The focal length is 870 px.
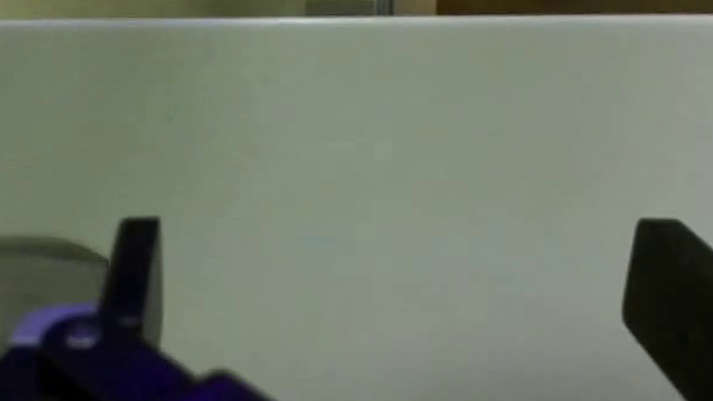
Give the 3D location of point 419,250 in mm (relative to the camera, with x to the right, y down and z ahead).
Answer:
(28, 23, 414)

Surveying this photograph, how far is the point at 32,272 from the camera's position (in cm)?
41.2

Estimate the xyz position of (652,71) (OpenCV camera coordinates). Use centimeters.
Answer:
(13.0, -5.8, 40.9)

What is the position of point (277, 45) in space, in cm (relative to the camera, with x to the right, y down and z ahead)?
(-3.5, -6.9, 38.1)

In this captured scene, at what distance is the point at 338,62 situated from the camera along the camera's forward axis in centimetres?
38.7

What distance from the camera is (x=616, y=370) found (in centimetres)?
44.0

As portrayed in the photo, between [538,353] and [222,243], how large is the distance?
0.160 meters

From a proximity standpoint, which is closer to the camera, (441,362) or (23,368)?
(23,368)

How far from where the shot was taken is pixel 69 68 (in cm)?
37.0

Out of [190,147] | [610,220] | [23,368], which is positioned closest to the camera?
[23,368]

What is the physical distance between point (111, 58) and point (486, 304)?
8.22 inches

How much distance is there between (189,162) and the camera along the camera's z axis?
38.8 centimetres

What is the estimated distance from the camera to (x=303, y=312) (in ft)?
1.361

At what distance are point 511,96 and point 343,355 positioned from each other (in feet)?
0.473

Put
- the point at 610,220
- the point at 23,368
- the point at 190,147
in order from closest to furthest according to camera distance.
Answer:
the point at 23,368
the point at 190,147
the point at 610,220

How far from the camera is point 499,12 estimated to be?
55.7cm

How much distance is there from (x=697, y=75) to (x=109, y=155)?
0.266 metres

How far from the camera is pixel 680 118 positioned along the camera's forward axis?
1.364ft

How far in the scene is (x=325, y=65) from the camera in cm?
38.6

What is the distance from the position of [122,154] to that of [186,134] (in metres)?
0.031

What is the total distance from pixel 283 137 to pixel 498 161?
0.099m

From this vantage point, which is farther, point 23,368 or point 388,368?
point 388,368

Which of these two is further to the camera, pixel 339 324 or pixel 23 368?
pixel 339 324
